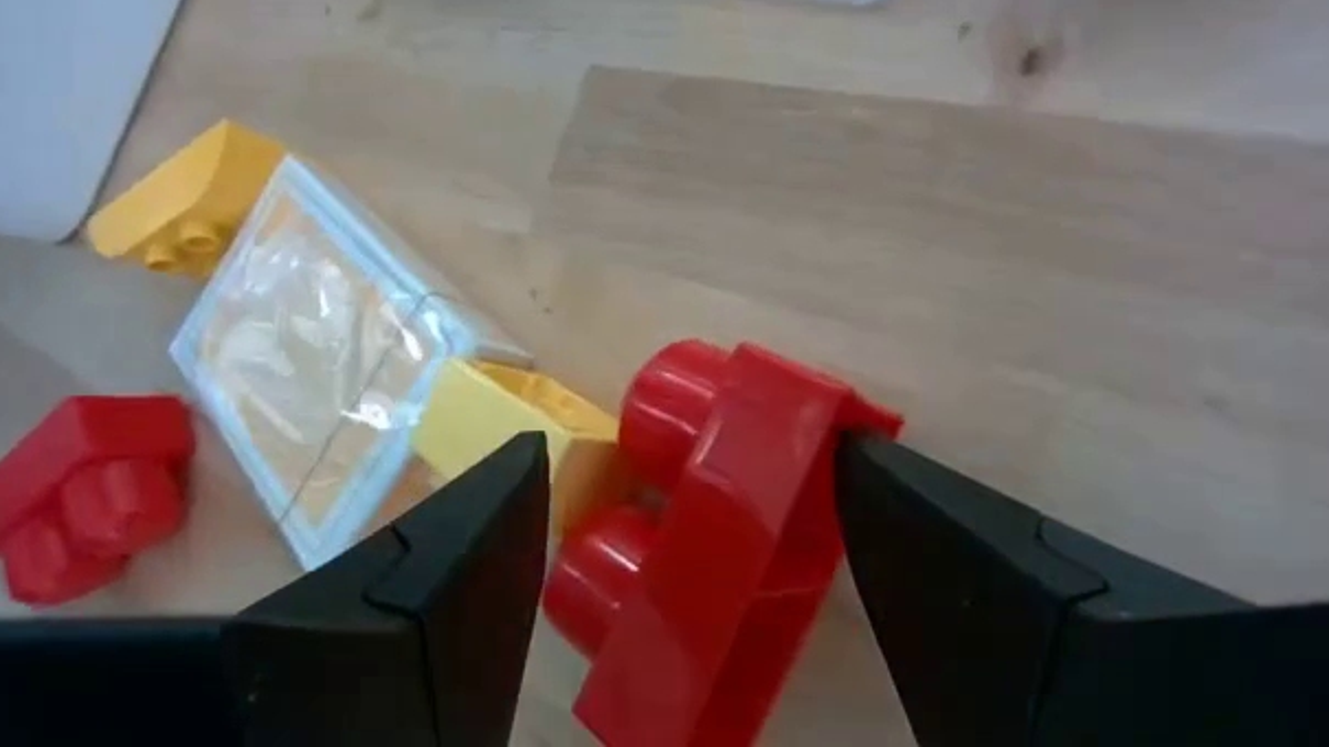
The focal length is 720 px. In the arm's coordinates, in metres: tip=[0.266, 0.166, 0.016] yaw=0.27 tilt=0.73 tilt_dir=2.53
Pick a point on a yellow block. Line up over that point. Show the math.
Yellow block: at (165, 227)
Going straight down, the gripper lands at: (708, 472)
Error right in the image ≈ -0.150 m
Error up in the image ≈ 0.064 m
Image right, in the arm's axes = (cos(yaw), sin(yaw)) = (cos(0.27), sin(0.27)) = (0.964, 0.267)
Image up, in the arm's axes = (-sin(yaw), cos(yaw)) = (-0.267, 0.964)
Move = error right × image right + error up × image up = -0.150 × (0.964, 0.267) + 0.064 × (-0.267, 0.964) = (-0.162, 0.022) m
Goal = tip + move = (0.266, 0.166) + (-0.162, 0.022) = (0.104, 0.188) m
Distance to move = √((-0.162)² + 0.022²) = 0.163 m
Lined up already (within 0.02 m)? 0.163 ≥ 0.02, so no
